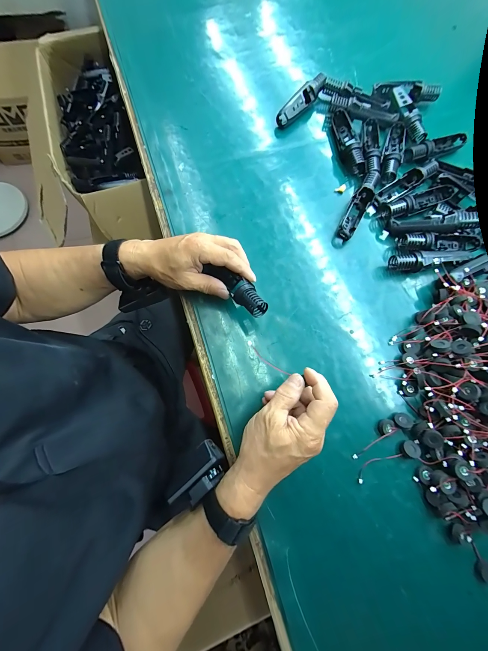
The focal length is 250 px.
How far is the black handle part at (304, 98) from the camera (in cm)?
45.2
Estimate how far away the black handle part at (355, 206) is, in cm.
40.5
